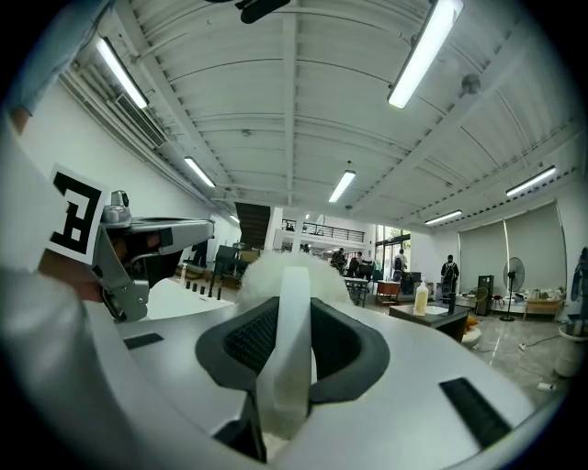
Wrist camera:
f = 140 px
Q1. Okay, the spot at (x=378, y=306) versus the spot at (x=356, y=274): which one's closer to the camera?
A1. spot at (x=378, y=306)

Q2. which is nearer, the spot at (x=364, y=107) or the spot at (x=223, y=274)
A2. spot at (x=364, y=107)

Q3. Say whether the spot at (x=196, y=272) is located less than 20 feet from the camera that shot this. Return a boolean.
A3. True

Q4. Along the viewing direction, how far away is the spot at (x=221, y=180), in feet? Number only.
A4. 11.1

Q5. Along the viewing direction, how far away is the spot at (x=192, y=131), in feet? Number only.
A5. 5.7

